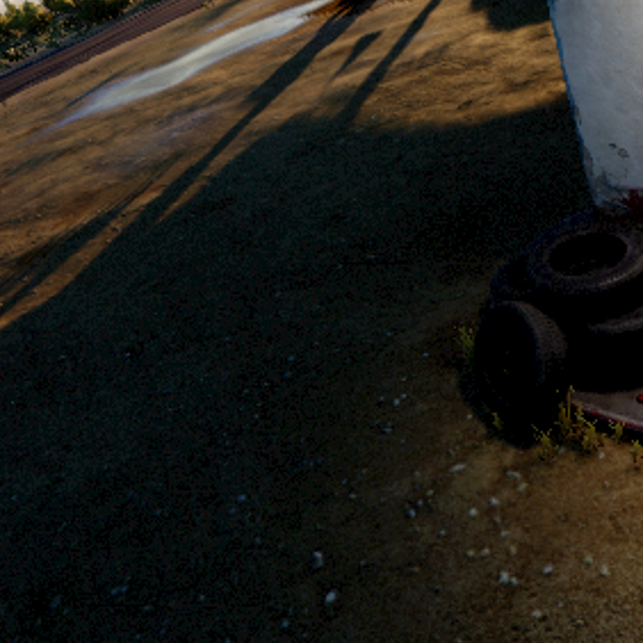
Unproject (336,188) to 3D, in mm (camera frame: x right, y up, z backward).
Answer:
(166, 1584, -8329)

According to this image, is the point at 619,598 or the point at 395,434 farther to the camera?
the point at 395,434

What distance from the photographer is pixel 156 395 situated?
618 cm

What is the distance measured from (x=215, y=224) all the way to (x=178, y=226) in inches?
25.9

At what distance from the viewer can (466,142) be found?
8.07m

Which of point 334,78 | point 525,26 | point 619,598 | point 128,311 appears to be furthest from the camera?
point 334,78

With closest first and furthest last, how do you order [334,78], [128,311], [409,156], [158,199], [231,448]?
[231,448] < [128,311] < [409,156] < [158,199] < [334,78]

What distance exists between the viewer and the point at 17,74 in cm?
2925

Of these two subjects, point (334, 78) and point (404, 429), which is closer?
point (404, 429)

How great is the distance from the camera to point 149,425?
5843mm

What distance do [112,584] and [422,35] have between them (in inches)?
432

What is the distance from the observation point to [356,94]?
1108 centimetres

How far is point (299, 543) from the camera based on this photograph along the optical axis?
4.36 m

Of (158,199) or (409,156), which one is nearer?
(409,156)

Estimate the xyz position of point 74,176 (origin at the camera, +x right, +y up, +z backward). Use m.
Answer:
(-4.46, 2.66, -12.86)

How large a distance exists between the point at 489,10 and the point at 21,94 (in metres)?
17.1

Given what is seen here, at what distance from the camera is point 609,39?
12.1 ft

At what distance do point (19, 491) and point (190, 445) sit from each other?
1.43m

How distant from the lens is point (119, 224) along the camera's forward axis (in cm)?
999

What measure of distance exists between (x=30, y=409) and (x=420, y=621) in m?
4.42

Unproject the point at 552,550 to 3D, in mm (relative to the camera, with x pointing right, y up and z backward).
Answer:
(1096, -1049, -3690)

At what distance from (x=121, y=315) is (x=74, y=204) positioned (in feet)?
15.7

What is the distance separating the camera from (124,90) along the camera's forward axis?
18.4 metres
